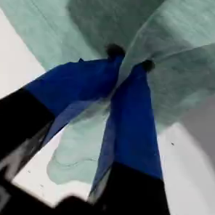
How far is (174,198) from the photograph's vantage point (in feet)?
0.70

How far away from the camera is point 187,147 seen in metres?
0.19

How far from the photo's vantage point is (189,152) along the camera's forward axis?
7.39 inches

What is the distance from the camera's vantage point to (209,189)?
195 mm

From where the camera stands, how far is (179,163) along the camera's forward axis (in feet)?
0.64

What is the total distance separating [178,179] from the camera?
20.3cm

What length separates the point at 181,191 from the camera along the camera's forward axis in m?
0.21

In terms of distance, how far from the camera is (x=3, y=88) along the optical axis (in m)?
0.24

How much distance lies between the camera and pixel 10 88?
0.764 feet
